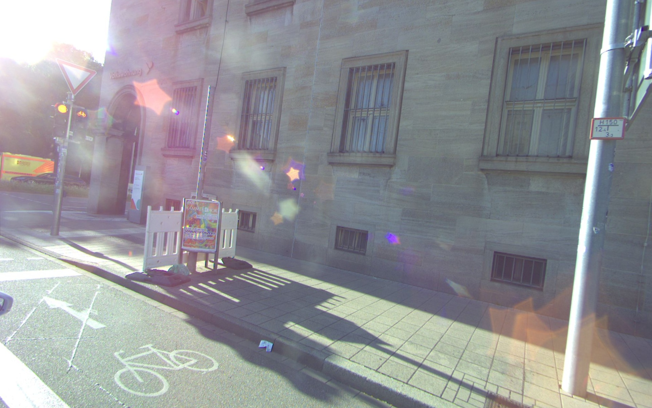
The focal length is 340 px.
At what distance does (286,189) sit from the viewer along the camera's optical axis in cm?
871

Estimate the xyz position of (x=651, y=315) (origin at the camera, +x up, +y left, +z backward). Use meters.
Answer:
(-1.46, -4.83, -4.99)

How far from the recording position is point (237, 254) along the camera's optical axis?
26.2 ft

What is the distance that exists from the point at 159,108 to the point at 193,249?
26.6 feet

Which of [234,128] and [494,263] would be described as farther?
[234,128]

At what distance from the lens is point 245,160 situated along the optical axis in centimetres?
944

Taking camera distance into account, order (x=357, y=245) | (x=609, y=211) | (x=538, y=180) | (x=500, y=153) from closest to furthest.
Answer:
1. (x=609, y=211)
2. (x=538, y=180)
3. (x=500, y=153)
4. (x=357, y=245)

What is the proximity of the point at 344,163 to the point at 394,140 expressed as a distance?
124cm

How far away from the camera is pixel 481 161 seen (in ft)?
20.4

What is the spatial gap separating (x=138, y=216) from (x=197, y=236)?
7017 mm

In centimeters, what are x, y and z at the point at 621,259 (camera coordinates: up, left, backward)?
(-69, -452, -515)

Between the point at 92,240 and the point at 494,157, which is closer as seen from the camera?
the point at 494,157

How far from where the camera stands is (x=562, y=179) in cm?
567

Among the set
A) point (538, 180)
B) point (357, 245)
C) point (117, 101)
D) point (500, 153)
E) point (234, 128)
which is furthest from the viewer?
point (117, 101)

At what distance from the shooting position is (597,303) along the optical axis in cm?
312

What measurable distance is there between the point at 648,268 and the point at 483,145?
306cm

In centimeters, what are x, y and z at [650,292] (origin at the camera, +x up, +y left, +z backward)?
(-114, -483, -502)

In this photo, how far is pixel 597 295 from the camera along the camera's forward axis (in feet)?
10.3

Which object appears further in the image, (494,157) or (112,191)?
(112,191)

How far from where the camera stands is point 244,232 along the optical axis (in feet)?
30.7

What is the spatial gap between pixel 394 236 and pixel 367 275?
1.02 meters

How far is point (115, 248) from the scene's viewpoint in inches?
304

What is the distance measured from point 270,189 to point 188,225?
132 inches
